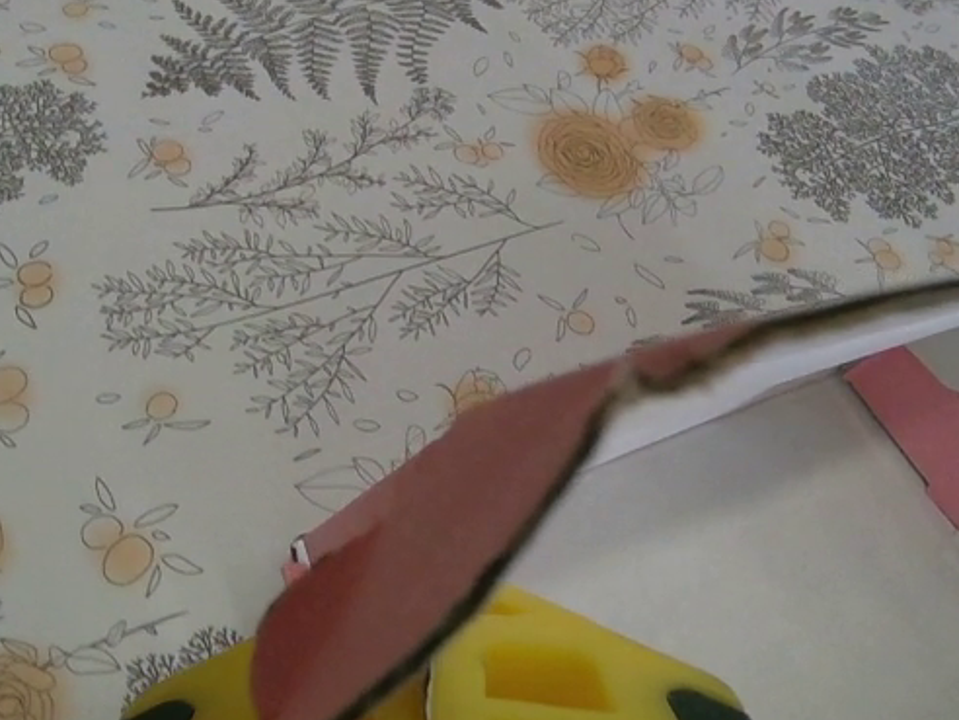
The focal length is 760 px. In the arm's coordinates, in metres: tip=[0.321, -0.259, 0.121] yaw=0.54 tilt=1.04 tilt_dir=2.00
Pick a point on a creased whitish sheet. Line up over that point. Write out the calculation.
Creased whitish sheet: pixel (168, 151)
Where the gripper would land: (348, 715)
Gap right in the picture ~ -0.069 m
Gap up in the picture ~ 0.171 m
Picture right, in the arm's axes = (cos(yaw), sin(yaw)) = (cos(0.54), sin(0.54)) = (0.858, 0.514)
Picture up, in the arm's axes = (-sin(yaw), cos(yaw)) = (-0.514, 0.858)
Move = gap right * picture right + gap up * picture up = -0.069 * (0.858, 0.514) + 0.171 * (-0.514, 0.858) = (-0.147, 0.111) m
New position = tip + move = (0.321, -0.259) + (-0.147, 0.111) = (0.174, -0.148) m
Length of the move = sqrt((-0.147)**2 + 0.111**2) = 0.184 m
Lined up before the move (within 0.02 m)? 0.184 >= 0.02, so no
